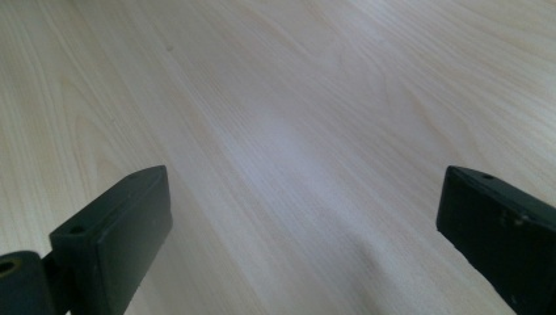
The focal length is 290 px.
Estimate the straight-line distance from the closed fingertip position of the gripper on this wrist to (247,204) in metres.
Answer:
0.058

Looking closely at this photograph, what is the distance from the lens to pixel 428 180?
0.160 m

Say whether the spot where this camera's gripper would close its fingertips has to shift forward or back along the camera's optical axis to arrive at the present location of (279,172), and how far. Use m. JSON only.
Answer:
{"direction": "forward", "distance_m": 0.055}

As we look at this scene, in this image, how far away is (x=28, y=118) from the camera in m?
0.197

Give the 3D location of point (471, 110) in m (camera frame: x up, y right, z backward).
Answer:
(0.029, 0.122, -0.178)

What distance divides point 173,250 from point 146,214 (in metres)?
0.083

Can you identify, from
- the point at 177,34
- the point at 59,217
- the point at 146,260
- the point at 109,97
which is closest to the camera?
the point at 146,260

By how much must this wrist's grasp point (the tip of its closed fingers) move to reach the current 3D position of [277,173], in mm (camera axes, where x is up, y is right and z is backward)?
(-3, -9, -55)

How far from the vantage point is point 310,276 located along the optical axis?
0.465ft

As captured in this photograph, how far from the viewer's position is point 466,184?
8.2 cm

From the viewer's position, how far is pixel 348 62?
20.2 cm

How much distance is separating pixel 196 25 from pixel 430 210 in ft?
0.705

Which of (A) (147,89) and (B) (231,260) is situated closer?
(B) (231,260)

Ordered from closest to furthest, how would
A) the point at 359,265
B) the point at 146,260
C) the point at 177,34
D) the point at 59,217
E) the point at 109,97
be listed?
the point at 146,260, the point at 359,265, the point at 59,217, the point at 109,97, the point at 177,34

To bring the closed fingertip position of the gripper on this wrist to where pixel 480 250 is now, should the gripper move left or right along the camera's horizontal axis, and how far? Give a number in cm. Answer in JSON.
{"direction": "right", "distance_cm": 4.8}

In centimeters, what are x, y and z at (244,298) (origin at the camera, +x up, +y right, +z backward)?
(-6.9, -1.6, -13.9)

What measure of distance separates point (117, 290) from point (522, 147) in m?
0.209

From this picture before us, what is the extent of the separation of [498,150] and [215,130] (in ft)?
0.560

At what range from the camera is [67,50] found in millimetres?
226

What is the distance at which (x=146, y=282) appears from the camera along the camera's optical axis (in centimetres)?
14.5

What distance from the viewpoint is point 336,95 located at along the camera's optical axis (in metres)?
0.190

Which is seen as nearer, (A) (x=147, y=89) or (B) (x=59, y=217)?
(B) (x=59, y=217)

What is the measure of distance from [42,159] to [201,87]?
111mm

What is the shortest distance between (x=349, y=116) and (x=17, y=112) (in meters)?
0.231

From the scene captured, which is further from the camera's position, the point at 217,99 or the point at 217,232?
the point at 217,99

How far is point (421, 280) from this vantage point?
0.138 meters

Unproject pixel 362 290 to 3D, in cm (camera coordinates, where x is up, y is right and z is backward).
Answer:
(-6.5, 4.1, -13.7)
